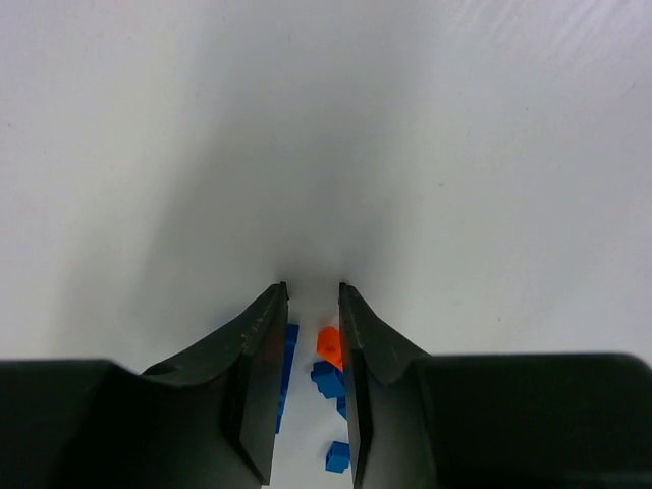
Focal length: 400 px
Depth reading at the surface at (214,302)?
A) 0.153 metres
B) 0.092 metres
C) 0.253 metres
A
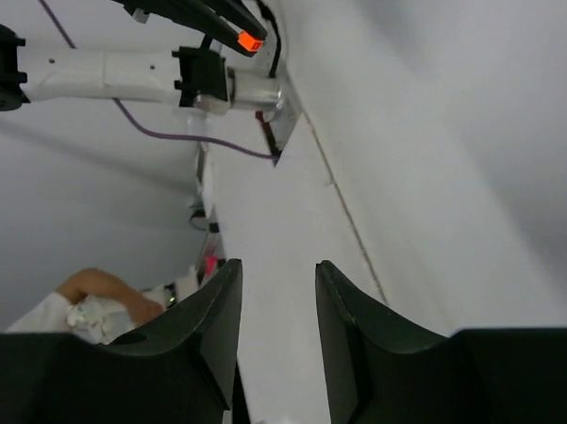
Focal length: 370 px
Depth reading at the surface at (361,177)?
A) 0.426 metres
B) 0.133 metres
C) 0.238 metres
A
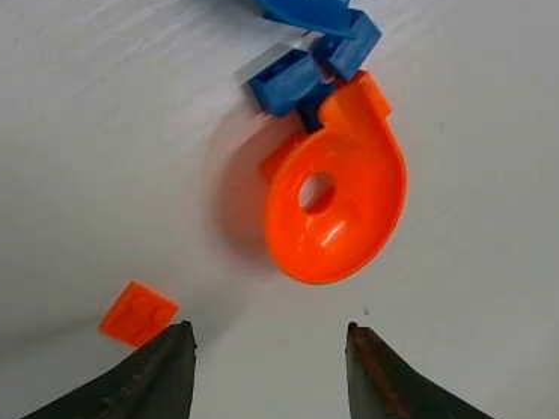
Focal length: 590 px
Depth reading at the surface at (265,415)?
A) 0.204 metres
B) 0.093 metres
A
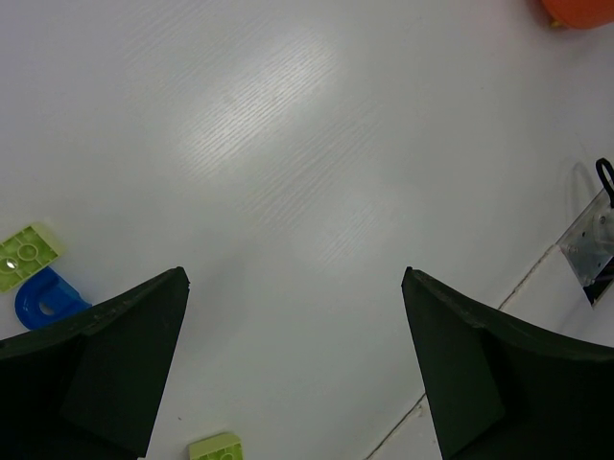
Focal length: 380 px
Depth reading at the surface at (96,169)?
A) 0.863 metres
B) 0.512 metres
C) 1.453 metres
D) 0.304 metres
D
